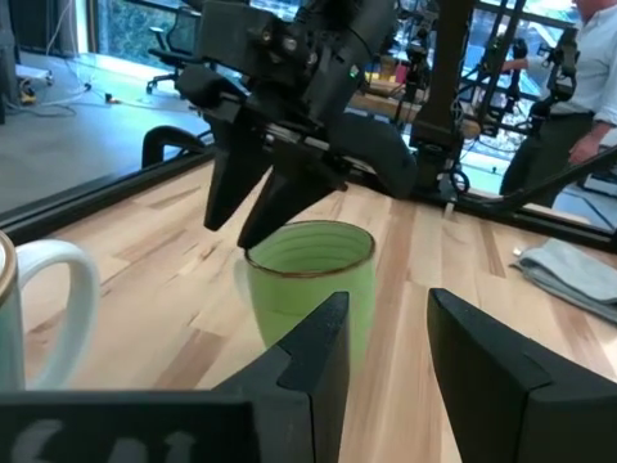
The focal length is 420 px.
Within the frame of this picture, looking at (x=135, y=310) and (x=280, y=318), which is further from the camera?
(x=135, y=310)

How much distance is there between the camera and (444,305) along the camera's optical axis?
0.092 metres

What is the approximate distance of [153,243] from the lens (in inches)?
17.75

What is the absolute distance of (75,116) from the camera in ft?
10.622

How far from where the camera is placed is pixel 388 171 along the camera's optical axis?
241 millimetres

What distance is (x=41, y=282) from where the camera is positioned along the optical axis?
0.367m

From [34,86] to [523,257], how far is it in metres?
4.017

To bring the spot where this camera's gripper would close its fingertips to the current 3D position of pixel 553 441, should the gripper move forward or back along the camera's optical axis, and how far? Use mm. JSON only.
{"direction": "back", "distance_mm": 59}

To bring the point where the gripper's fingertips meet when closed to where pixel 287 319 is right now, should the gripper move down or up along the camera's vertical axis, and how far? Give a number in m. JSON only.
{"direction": "down", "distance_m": 0.033}

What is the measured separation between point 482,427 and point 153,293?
0.349 m

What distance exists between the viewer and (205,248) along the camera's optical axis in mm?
461

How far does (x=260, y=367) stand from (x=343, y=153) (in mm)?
195

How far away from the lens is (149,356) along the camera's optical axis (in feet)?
1.023

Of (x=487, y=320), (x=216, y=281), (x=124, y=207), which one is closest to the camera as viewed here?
(x=487, y=320)

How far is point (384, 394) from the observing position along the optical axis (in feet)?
1.029

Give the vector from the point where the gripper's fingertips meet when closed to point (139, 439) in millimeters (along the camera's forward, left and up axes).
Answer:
(-70, 36, 2)

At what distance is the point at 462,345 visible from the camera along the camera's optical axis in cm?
7.8

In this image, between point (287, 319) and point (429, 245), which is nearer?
point (287, 319)

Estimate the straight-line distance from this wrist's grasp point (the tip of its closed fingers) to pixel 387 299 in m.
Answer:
0.335

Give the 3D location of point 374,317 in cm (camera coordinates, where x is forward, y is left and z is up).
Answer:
(40.1, -6.5, -8.3)

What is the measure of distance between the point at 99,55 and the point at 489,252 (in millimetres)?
4991

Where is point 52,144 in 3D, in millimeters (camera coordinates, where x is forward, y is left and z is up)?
(2689, 1555, 529)

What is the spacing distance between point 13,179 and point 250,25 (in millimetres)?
2424

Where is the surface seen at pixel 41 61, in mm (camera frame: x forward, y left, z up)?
(4075, 2444, 1570)

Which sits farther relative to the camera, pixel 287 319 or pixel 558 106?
pixel 558 106

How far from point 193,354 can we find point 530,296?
39.9cm

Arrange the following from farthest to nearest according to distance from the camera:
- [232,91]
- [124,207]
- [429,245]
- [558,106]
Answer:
[558,106] → [429,245] → [124,207] → [232,91]
